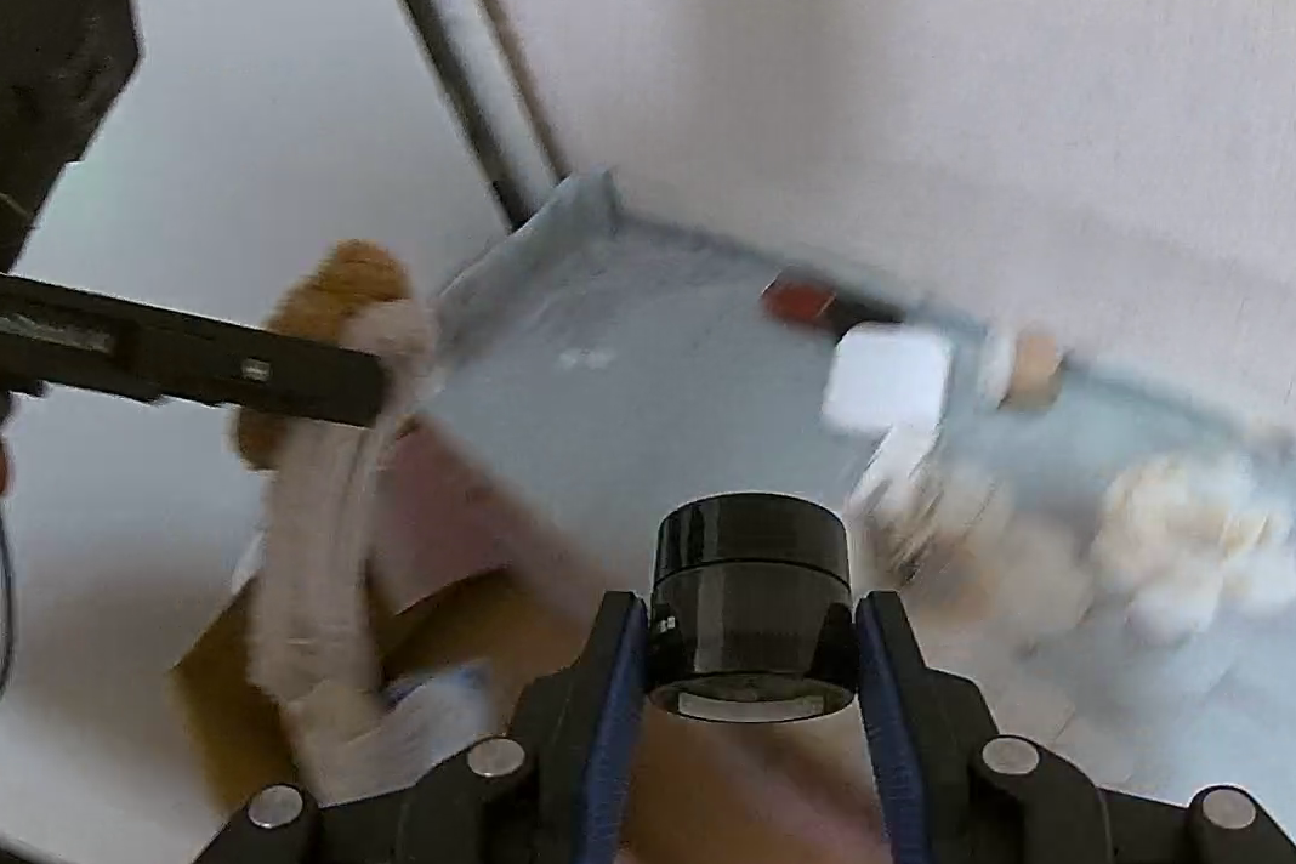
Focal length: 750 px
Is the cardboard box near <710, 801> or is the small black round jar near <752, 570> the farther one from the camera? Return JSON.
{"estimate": "cardboard box"}
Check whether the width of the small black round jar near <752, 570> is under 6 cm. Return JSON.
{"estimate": true}
